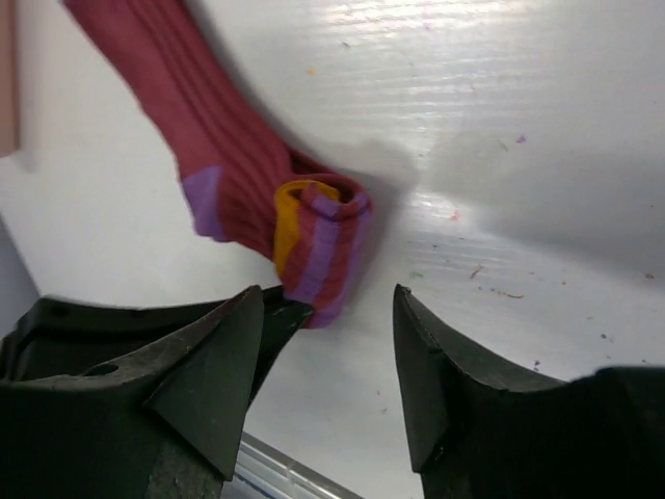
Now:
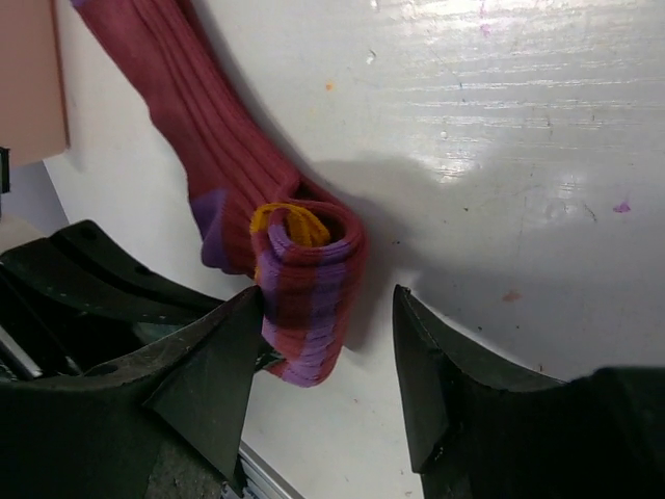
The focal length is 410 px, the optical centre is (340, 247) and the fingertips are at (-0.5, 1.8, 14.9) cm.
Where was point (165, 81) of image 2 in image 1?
[162, 73]
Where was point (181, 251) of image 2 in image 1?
[159, 235]
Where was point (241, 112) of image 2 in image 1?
[236, 96]
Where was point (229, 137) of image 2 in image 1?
[227, 119]
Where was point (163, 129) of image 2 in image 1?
[155, 117]
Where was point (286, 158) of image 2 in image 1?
[277, 134]
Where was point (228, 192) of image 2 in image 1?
[222, 169]
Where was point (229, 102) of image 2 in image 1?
[226, 87]
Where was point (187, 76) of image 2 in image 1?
[186, 67]
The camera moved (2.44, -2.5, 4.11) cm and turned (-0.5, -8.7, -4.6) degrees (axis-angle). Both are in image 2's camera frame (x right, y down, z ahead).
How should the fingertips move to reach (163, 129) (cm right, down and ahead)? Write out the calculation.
Same point in image 1: (155, 117)
Lens distortion: small
Without the rotation = (155, 117) rotated by (0.5, 8.7, 4.6) degrees = (236, 109)
Parallax in x = 236 - 163 = 73 px
Pixels from centre = 236 - 340 = -104 px
Depth = (focal length * move right - pixels from centre * move ahead) / parallax = (410 * 2.44 - (-104) * 4.11) / 73 = (1000.4 - (-427.44)) / 73 = 1427.84 / 73 = 19.6 cm
Right of the camera: about -8.6 cm
Down from the camera: about -5.7 cm
Offset = (right, down, depth) - fingertips = (-8.6, -5.7, 19.6) - (-0.5, 1.8, 14.9) = (-8.1, -7.5, 4.7) cm
Is that point where the fingertips would close? no
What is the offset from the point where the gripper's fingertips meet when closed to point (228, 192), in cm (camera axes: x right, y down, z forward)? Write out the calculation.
Same point in image 1: (222, 169)
Lens distortion: small
Without the rotation = (222, 169) rotated by (0.5, 8.7, 4.6) degrees = (293, 161)
Parallax in x = 293 - 228 = 65 px
Pixels from centre = 293 - 340 = -47 px
Depth = (focal length * move right - pixels from centre * move ahead) / parallax = (410 * 2.44 - (-47) * 4.11) / 65 = (1000.4 - (-193.17)) / 65 = 1193.57 / 65 = 18.4 cm
Right of the camera = (x - centre x) * depth / focal length = (228 - 340) * 18.4 / 410 = -5.0 cm
Down from the camera = (y - centre y) * depth / focal length = (192 - 247) * 18.4 / 410 = -2.5 cm
Offset = (right, down, depth) - fingertips = (-5.0, -2.5, 18.4) - (-0.5, 1.8, 14.9) = (-4.5, -4.3, 3.5) cm
Is that point where the fingertips would close? no
